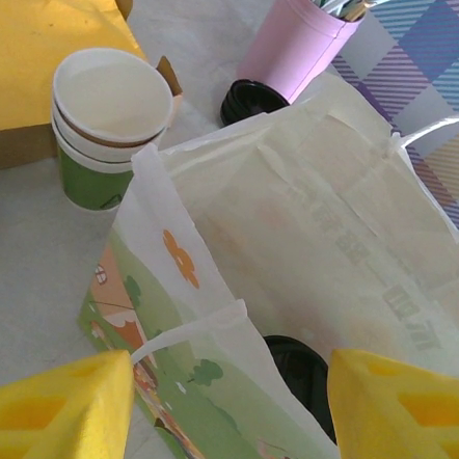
- How far would the fingers have to move in a straight line to touch the takeout coffee at 113,97, in cm? Just the number.
= 25.9
- From fingertips to the yellow box at 15,39, what's the distance, in cm? Just the number.
= 44.3
- Tell me how far the end effector's fingertips are from the paper bag at 316,237. Use cm. Just the number.
= 19.6
